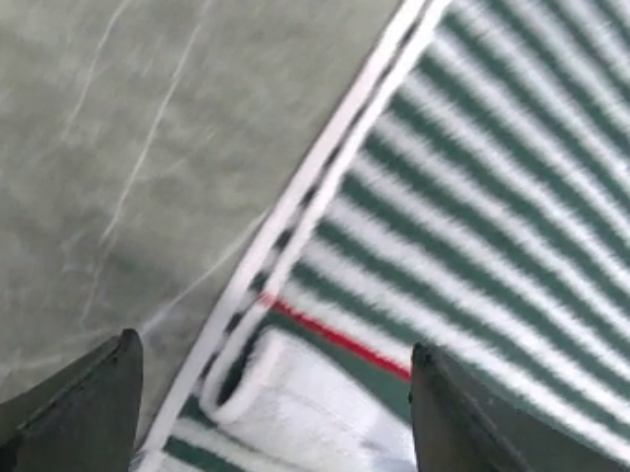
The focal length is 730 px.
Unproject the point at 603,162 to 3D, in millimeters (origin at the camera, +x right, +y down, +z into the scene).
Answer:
(120, -30, 305)

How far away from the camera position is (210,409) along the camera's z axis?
0.248m

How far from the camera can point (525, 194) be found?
28.8cm

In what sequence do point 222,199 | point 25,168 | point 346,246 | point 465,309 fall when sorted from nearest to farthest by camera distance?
1. point 25,168
2. point 222,199
3. point 346,246
4. point 465,309

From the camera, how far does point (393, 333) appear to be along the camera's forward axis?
0.900ft

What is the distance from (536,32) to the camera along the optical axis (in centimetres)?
27.3

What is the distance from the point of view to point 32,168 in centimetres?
20.3

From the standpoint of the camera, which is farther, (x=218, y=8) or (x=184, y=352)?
(x=184, y=352)

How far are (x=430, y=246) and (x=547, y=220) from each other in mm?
58

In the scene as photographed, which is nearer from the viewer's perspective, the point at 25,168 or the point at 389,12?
the point at 25,168

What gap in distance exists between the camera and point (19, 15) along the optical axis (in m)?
0.192

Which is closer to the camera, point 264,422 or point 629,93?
point 264,422

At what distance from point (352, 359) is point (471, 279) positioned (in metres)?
0.058

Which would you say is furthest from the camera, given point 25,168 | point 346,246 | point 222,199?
point 346,246

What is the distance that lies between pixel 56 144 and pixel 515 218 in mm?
175

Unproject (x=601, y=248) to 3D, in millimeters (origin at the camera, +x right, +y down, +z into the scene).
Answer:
(125, 5, 318)

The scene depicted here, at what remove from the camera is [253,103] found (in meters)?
0.230

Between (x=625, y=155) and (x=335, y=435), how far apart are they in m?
0.171

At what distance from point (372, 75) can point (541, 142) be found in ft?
0.266

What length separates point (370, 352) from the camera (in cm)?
27.1

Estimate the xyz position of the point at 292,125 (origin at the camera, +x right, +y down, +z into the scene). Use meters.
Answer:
(-0.007, -0.036, 0.238)

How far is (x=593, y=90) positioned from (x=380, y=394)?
148mm

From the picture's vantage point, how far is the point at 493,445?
91mm
